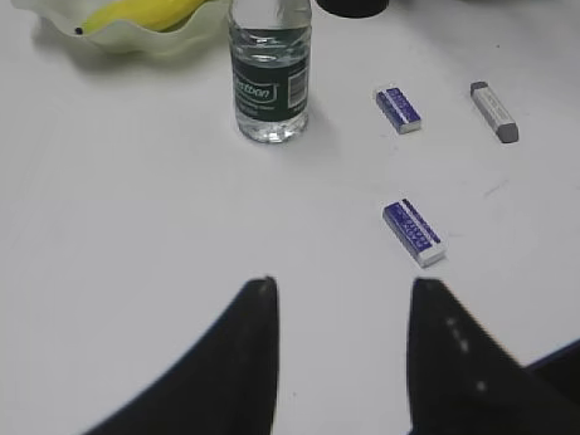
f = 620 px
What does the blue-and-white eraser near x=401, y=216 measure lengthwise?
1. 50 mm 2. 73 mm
1
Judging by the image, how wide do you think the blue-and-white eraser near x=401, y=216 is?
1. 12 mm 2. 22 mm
2
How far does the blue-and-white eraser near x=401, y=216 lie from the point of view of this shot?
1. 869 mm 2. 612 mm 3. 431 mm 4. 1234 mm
3
